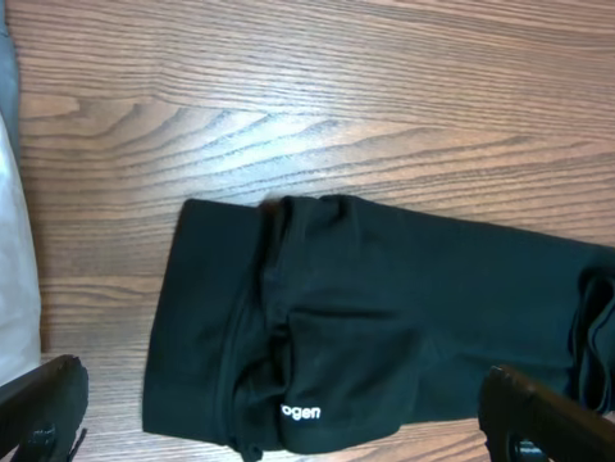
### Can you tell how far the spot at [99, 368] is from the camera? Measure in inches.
11.6 inches

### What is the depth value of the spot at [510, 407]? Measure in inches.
3.4 inches

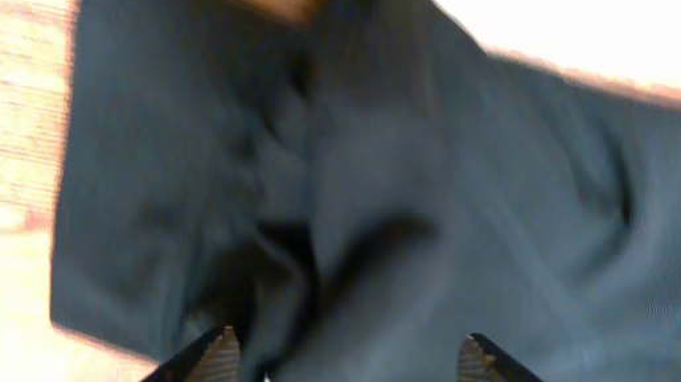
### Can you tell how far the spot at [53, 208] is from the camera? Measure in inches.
7.6 inches

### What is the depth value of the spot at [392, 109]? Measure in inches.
6.1 inches

